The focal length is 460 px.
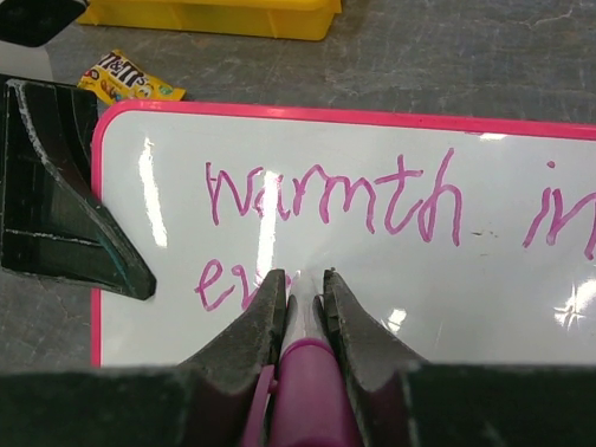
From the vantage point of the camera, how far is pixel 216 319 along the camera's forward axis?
0.237 m

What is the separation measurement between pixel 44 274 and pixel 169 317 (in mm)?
71

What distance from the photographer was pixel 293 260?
0.220 m

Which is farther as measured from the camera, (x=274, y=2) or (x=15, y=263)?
(x=274, y=2)

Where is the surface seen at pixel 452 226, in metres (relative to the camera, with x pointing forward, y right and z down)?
(0.194, 0.066, 0.001)

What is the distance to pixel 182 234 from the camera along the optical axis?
239mm

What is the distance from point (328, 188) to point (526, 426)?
182 mm

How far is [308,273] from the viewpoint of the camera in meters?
0.217

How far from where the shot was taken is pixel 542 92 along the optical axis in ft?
1.337

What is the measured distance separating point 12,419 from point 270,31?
51.6 cm

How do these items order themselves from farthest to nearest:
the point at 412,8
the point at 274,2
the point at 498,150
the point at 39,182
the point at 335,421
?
the point at 412,8 > the point at 274,2 > the point at 39,182 > the point at 498,150 > the point at 335,421

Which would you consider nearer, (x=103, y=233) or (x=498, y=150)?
(x=498, y=150)

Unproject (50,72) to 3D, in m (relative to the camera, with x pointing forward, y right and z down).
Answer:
(0.272, -0.144, -0.088)

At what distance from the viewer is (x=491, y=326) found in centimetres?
19.2

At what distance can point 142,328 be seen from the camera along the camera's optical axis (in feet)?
0.829

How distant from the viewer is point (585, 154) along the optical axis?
17.5 cm

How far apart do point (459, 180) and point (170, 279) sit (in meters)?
0.152

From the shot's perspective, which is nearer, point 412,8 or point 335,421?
point 335,421

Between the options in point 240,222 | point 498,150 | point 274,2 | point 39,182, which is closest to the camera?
point 498,150

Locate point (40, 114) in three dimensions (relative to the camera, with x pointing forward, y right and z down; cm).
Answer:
(23.7, -13.0, -5.6)

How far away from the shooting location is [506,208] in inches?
7.34

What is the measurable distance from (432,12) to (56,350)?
486 millimetres
